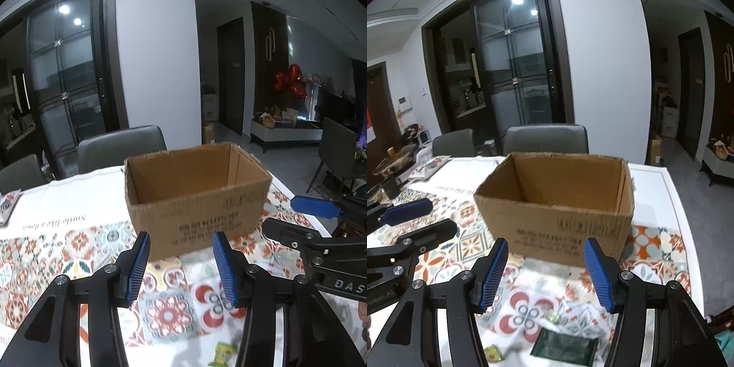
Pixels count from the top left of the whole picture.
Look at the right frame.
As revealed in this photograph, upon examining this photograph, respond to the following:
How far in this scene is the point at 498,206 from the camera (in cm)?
23.9

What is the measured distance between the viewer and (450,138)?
0.894 meters

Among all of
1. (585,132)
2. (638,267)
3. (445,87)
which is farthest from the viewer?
(445,87)

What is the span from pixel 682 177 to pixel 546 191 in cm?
206.1

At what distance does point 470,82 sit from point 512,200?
324.0 cm

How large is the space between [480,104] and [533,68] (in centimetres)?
188.2

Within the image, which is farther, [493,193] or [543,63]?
[543,63]

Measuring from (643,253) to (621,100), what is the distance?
1.144 m

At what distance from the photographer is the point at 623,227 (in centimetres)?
19.3

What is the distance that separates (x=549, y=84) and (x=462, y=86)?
2.092 m

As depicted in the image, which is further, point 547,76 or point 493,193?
point 547,76

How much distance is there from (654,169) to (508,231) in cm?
52.1

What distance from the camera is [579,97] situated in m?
1.175

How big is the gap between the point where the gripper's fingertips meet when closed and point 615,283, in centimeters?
6.6

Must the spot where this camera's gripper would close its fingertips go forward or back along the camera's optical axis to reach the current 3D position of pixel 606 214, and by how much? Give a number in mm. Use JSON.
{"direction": "forward", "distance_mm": 63}

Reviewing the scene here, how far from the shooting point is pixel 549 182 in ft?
1.216

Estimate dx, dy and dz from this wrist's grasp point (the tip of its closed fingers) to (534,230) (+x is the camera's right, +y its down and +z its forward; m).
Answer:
(-0.021, 0.023, 0.119)

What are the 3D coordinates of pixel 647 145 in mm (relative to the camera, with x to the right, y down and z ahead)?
(799, -319, 1248)

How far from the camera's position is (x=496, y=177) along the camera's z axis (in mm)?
312

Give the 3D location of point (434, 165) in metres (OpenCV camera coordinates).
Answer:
(-0.564, -0.095, 0.711)

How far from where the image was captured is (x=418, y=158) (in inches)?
26.28

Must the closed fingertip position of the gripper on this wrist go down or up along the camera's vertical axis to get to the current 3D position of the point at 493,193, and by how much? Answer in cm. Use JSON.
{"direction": "up", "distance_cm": 2.8}

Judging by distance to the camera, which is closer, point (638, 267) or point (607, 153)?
point (638, 267)

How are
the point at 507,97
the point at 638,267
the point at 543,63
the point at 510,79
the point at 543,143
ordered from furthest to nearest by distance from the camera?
the point at 507,97
the point at 510,79
the point at 543,63
the point at 543,143
the point at 638,267

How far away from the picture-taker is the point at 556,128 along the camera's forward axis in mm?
680

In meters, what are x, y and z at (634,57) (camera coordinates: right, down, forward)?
(0.586, -0.882, 0.866)

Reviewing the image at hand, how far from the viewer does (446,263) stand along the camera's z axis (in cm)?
30.9
